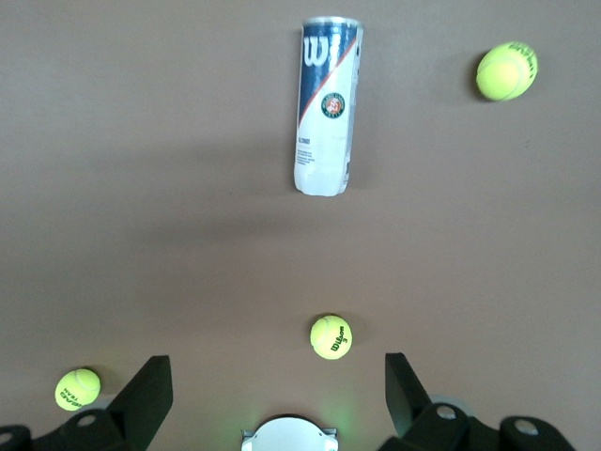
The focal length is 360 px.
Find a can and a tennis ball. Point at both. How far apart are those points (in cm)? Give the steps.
Can: pixel (332, 39), depth ≈ 41.7 cm
Tennis ball: pixel (508, 69), depth ≈ 43.4 cm
Difference across the image ≈ 21.5 cm
Depth difference = 43.4 − 41.7 = 1.7 cm
Distance = √(difference across the image² + depth difference²) = √(21.5² + 1.7²) = 21.6 cm
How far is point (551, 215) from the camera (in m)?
0.554
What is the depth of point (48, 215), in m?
0.570
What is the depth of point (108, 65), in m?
0.493
